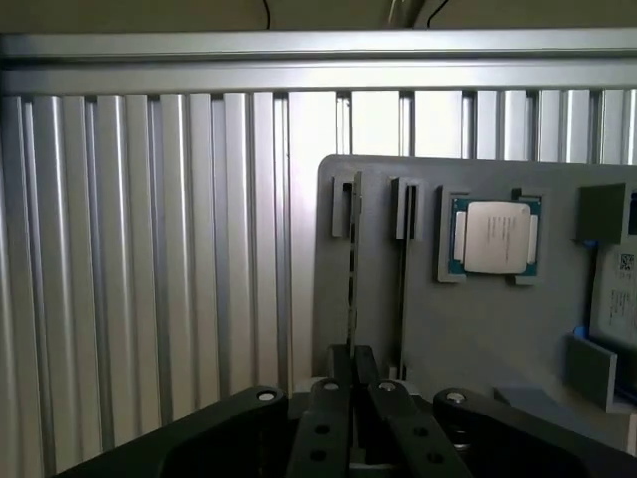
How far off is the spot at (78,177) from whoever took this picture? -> Roughly 251 mm.
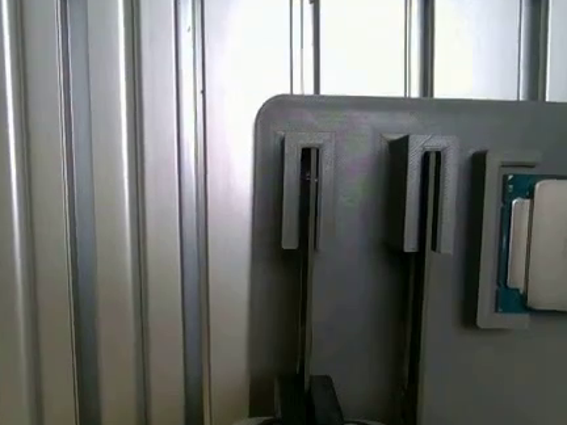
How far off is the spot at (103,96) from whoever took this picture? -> Roughly 180 mm.
